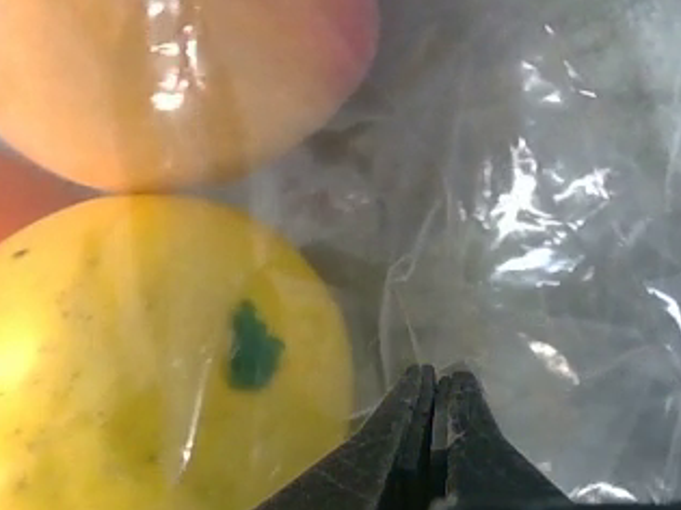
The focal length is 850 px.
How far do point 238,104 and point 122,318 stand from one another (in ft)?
0.132

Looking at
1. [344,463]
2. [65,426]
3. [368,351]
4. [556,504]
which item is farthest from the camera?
[368,351]

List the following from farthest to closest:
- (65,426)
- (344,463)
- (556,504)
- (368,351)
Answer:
(368,351) → (65,426) → (344,463) → (556,504)

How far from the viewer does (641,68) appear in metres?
0.142

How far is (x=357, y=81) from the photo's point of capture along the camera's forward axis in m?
0.162

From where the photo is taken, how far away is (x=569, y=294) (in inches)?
5.91

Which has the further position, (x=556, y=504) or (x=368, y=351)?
(x=368, y=351)

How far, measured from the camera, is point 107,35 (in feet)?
0.474

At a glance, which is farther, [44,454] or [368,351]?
[368,351]

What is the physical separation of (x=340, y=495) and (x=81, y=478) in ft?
0.218

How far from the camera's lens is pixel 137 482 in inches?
5.48

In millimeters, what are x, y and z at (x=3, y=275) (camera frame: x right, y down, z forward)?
(-56, 4, 152)

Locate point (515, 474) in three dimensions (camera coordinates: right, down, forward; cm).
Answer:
(1.9, 2.4, 9.2)

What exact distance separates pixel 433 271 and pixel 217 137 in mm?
47

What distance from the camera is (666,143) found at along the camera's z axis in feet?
0.456

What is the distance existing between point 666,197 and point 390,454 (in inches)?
2.82

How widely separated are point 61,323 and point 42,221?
0.021 m

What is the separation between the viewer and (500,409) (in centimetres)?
15.8

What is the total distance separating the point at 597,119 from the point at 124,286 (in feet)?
0.281

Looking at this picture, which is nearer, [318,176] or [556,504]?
[556,504]

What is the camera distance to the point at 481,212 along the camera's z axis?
0.525 ft

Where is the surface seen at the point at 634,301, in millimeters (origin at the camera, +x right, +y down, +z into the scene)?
(51, 8, 143)

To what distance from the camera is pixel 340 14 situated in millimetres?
153
